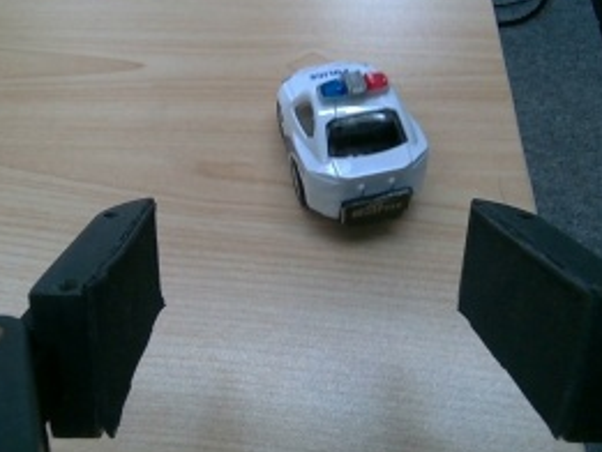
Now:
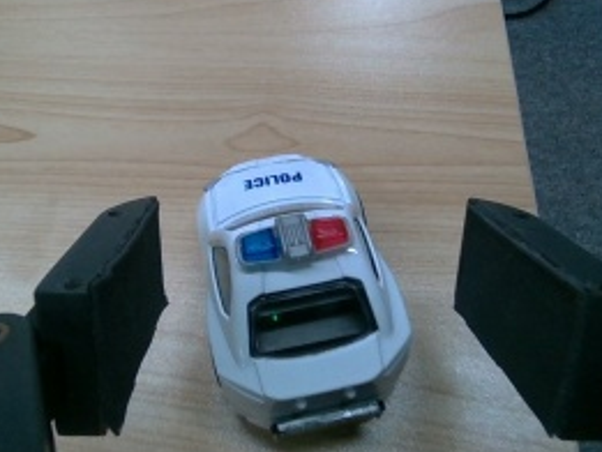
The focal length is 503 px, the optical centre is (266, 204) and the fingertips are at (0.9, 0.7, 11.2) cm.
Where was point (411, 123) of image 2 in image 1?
[422, 50]
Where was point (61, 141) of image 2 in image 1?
[164, 68]
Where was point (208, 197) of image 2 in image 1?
[286, 84]
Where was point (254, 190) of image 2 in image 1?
[318, 79]
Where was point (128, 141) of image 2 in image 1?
[214, 67]
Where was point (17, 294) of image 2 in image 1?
[147, 162]
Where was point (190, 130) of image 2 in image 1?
[259, 58]
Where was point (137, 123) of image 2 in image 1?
[219, 55]
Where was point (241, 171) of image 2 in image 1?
[305, 72]
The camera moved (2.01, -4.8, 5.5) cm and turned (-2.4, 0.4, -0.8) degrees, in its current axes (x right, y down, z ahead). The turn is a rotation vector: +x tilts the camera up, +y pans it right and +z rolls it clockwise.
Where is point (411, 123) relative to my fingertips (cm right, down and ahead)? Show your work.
Same point in image 1: (422, 50)
Lens distortion: small
With the camera's turn undone = (422, 50) rotated by (2.4, -0.4, 0.8) degrees = (423, 29)
Parallax in y = 29 - 123 = -94 px
Pixels from centre = 29 - 204 = -175 px
Depth = (focal length * move down - pixels from centre * move ahead) / parallax = (503 * (-4.8) - (-175) * 5.5) / (-94) = (-2414.4 - (-962.5)) / (-94) = -1451.9 / (-94) = 15.4 cm
Right of the camera = (x - centre x) * depth / focal length = (411 - 266) * 15.4 / 503 = 4.4 cm
Down from the camera = (y - centre y) * depth / focal length = (123 - 204) * 15.4 / 503 = -2.5 cm
Offset = (right, down, depth) - fingertips = (4.4, -2.5, 15.4) - (0.9, 0.7, 11.2) = (3.5, -3.2, 4.2) cm
If I closed now, would that point be between the fingertips? no
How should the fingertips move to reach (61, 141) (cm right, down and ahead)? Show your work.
Same point in image 1: (164, 68)
Lens distortion: small
With the camera's turn undone = (164, 68) rotated by (2.4, -0.4, 0.8) degrees = (161, 43)
Parallax in x = 161 - 61 = 100 px
Pixels from centre = 161 - 266 = -105 px
Depth = (focal length * move right - pixels from centre * move ahead) / parallax = (503 * 2.01 - (-105) * 5.5) / 100 = (1011.03 - (-577.5)) / 100 = 1588.53 / 100 = 15.9 cm
Right of the camera = (x - centre x) * depth / focal length = (61 - 266) * 15.9 / 503 = -6.5 cm
Down from the camera = (y - centre y) * depth / focal length = (141 - 204) * 15.9 / 503 = -2.0 cm
Offset = (right, down, depth) - fingertips = (-6.5, -2.0, 15.9) - (0.9, 0.7, 11.2) = (-7.4, -2.7, 4.7) cm
If I closed now, would that point be between the fingertips? no
